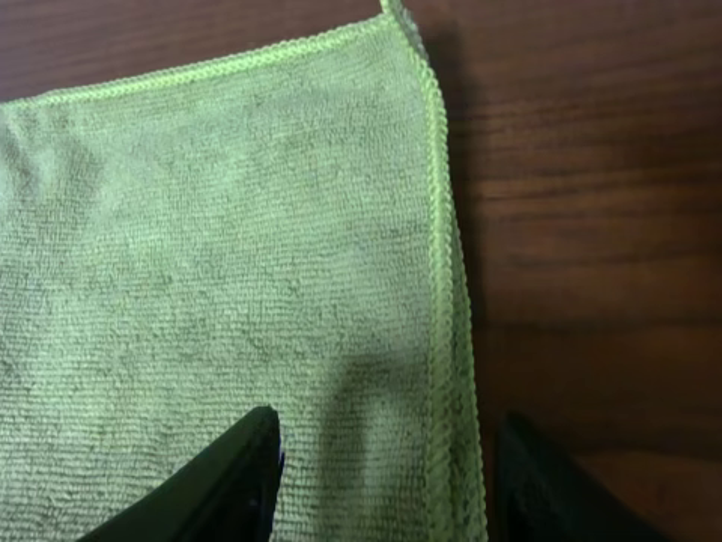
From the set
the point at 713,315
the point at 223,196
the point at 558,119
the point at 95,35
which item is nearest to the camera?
the point at 713,315

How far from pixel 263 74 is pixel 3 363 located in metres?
0.12

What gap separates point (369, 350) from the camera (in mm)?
118

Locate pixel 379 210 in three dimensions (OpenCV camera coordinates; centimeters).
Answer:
(0.5, -1.6, 13.0)

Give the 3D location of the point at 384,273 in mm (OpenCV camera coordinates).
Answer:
(6, 1, 124)

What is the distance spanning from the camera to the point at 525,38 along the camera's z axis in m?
0.14

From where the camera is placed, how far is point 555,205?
0.390 feet

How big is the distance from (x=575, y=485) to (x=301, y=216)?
0.10m

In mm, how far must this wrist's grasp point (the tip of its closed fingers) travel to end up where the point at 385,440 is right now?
15

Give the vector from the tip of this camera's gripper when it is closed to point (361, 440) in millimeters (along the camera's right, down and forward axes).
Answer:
(-4, 4, 17)

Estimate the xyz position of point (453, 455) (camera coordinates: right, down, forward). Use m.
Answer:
(0.020, 0.040, 0.104)

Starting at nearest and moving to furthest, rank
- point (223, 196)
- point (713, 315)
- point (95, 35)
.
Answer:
point (713, 315)
point (223, 196)
point (95, 35)

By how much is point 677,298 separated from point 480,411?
5.0 cm

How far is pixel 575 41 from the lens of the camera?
132 mm

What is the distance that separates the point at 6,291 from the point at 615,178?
18.9 cm

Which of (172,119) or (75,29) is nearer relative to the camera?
(172,119)

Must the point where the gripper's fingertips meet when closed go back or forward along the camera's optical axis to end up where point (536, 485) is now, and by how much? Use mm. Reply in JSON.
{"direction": "back", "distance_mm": 25}

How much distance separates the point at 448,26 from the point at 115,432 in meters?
0.15

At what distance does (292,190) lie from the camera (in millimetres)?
142

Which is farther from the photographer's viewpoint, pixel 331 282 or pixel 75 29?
pixel 75 29

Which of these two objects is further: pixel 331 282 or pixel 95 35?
pixel 95 35

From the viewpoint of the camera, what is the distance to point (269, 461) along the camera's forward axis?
90 millimetres

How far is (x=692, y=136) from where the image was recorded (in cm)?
11.4

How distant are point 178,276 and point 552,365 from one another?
0.344 ft

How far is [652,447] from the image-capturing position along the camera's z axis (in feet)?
0.32

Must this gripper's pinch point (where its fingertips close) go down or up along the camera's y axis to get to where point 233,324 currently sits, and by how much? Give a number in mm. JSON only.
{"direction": "up", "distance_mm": 20}

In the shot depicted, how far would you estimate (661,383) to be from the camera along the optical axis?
0.10m
